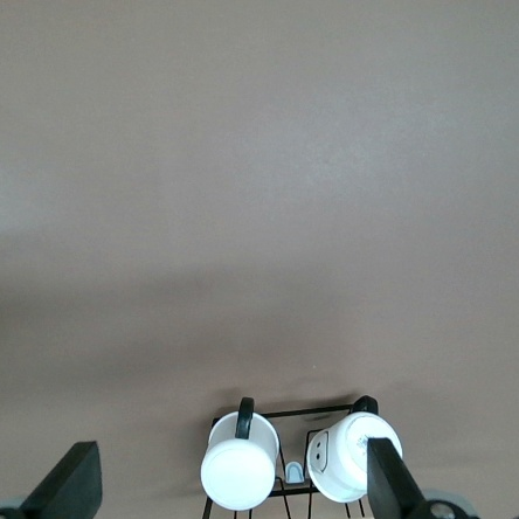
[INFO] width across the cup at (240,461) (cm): 8.4
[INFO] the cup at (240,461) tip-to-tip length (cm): 12.1
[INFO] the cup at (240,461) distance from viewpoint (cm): 53.3
